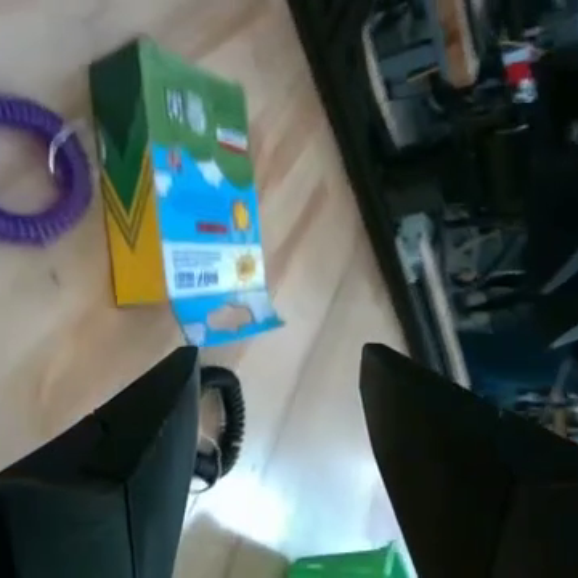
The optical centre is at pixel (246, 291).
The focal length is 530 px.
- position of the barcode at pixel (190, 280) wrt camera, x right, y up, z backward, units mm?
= (-20, 3, -196)
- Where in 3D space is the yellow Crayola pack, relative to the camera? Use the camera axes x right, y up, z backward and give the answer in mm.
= (-27, 64, -199)
